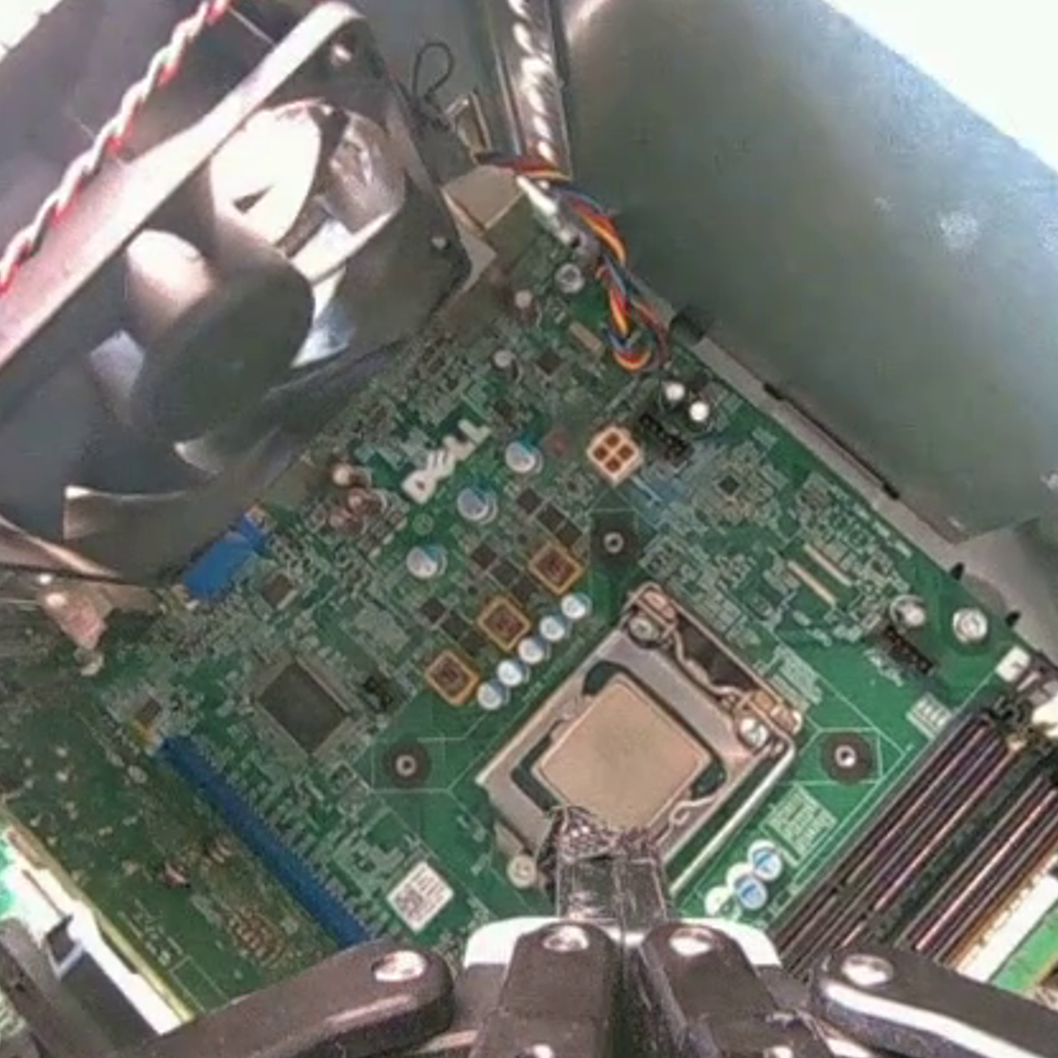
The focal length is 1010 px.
Once the picture is rotated 180 degrees, which would have the larger top-origin y pixel value, the black case fan or the cpu?
=> The black case fan.
If they were matching objects, which would take up more pixels in this wrist-camera shot, the black case fan or the cpu?
=> The black case fan.
To nest the cpu onto the black case fan, which horizontal direction must the cpu move as the camera sees it: left or right?
=> Left.
Would pulling the black case fan toward the cpu mean dragging it to the left in the image?
=> No.
To make 'the cpu is ___ the camera than the black case fan' true, which would you put in the blank, farther from or closer to?
=> Farther from.
Where would you grab the green motherboard near (370, 614), its right or left side, to pull it in toward the middle of the image?
=> Right.
